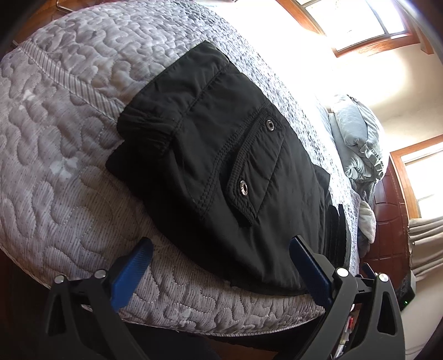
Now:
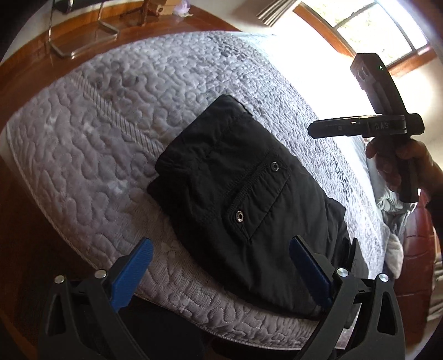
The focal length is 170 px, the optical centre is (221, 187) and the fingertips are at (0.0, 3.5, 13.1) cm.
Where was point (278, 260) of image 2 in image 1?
[284, 236]
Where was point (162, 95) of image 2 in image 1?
[124, 47]
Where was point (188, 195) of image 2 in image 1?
[175, 162]
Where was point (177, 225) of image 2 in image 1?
[158, 211]
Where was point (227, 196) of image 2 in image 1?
[223, 162]
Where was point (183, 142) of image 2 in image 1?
[158, 91]
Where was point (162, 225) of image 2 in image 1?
[134, 217]
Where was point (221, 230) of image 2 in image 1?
[223, 209]
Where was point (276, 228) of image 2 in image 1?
[280, 198]
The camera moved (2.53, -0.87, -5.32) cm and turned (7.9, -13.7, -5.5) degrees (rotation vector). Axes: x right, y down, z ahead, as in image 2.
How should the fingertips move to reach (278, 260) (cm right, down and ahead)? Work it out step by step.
Match in image 1: (284, 236)
Lens distortion: noticeable, but triangulation still works here
Without the rotation = (284, 236) rotated by (-7.9, 13.7, 5.5) degrees = (334, 281)
Shift in x = 334 − 278 = 56 px
Pixels from centre = 334 − 221 = 113 px
Depth = (focal length × move right − pixels from centre × move ahead) / shift = (170 × 2.53 − 113 × (-5.32)) / 56 = (430.1 − (-601.16)) / 56 = 1031.26 / 56 = 18.4 cm
Right of the camera ≈ 7.0 cm
Down from the camera ≈ 8.7 cm
From the fingertips = (right, down, depth) − fingertips = (7.0, 8.7, 18.4) − (0.0, 3.5, 13.1) = (7.0, 5.2, 5.3) cm
Between the fingers? no
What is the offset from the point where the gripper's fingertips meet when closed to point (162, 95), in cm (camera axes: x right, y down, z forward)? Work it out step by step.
Match in image 1: (124, 47)
Lens distortion: too large to triangulate
Depth ≈ 20.7 cm
Right of the camera ≈ -8.4 cm
Down from the camera ≈ -13.2 cm
From the fingertips = (right, down, depth) − fingertips = (-8.4, -13.2, 20.7) − (0.0, 3.5, 13.1) = (-8.4, -16.7, 7.6) cm
Between the fingers? no
